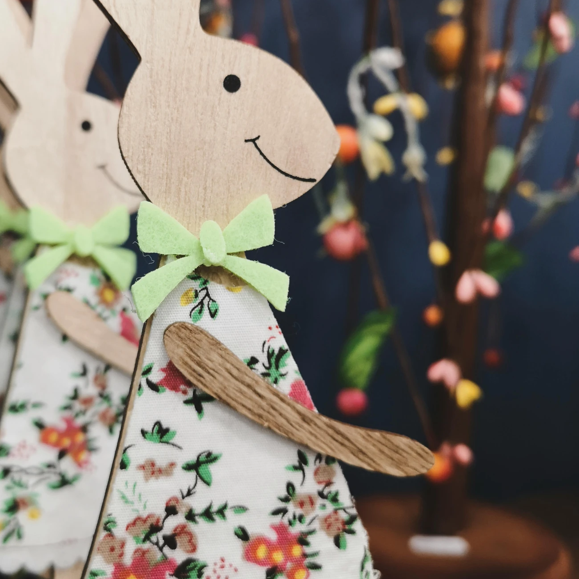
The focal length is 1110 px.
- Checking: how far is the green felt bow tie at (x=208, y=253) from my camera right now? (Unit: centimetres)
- approx. 22 cm
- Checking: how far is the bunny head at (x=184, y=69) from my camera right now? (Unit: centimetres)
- approx. 22 cm
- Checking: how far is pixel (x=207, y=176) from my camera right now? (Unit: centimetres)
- approx. 23 cm
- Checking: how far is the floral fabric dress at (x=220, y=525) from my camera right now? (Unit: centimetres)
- approx. 22 cm
